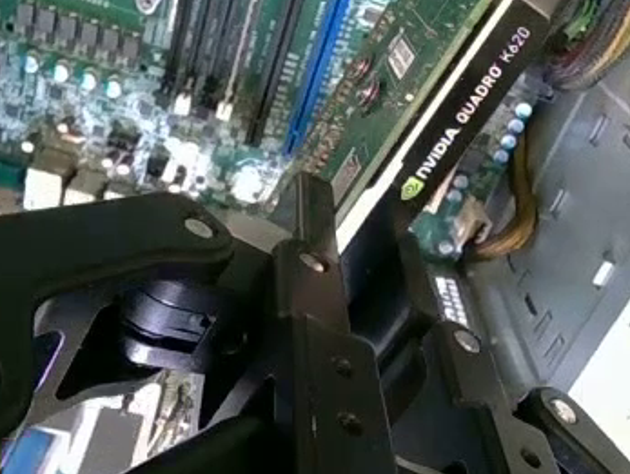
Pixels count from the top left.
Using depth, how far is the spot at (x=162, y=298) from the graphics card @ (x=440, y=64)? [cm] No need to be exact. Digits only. 7
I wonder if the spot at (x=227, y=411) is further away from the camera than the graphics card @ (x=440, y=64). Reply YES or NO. NO
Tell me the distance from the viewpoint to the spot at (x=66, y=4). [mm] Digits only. 349
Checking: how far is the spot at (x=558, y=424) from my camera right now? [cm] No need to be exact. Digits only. 11
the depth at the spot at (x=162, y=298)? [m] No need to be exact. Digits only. 0.10
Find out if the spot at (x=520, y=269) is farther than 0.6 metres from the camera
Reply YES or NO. NO
